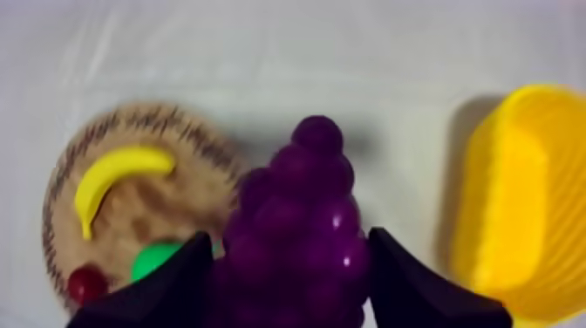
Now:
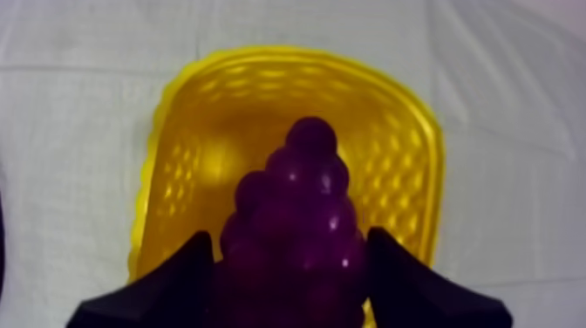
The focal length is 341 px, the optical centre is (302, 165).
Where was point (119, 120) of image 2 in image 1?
[401, 119]
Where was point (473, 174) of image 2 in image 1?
out of view
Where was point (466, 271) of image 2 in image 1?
out of view
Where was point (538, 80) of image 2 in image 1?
out of view
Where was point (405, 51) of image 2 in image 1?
[575, 71]
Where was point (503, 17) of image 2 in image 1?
out of view
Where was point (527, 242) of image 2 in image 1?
out of view
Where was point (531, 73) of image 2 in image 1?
out of view
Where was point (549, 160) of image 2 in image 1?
out of view
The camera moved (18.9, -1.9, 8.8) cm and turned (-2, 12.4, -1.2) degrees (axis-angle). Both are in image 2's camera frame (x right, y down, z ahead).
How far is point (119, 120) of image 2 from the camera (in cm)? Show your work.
Match in image 1: (401, 119)
Lens distortion: too large to triangulate
Depth ≈ 26.4 cm
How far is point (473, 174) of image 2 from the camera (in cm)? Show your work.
Match in image 1: out of view, so can't triangulate
Depth ≈ 31.7 cm
